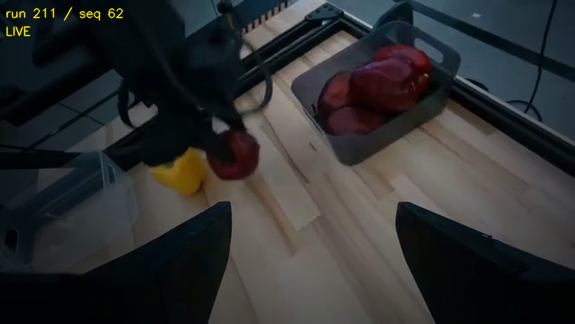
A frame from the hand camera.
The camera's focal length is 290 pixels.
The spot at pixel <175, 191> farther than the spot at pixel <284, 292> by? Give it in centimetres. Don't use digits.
Fourteen centimetres

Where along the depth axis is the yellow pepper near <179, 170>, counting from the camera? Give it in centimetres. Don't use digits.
Forty-three centimetres

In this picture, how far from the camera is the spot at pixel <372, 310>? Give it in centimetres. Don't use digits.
Thirty-one centimetres

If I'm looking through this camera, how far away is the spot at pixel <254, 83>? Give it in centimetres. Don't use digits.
Fifty-eight centimetres

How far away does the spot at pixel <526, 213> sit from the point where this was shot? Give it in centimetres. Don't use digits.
Thirty-two centimetres

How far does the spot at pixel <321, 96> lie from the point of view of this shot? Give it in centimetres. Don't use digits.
Forty-two centimetres

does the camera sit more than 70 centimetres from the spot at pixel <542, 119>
Yes

